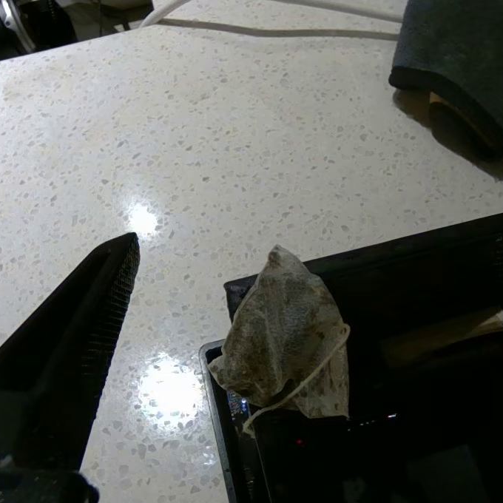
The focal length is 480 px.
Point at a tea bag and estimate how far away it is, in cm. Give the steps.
Pixel: (284, 336)
Edge pixels: (222, 348), (345, 325)
Size in the image = √((345 − 222)² + (348 − 325)²) = 125 px
Physical size ≈ 3.4 cm
Distance from the camera = focal length × physical size / size in the image = 480 × 3.4 / 125 = 13.1 cm
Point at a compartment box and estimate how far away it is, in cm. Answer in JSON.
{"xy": [470, 244], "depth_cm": 15.1}
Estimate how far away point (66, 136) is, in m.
0.293
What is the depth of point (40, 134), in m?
0.294
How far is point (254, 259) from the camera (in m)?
0.250
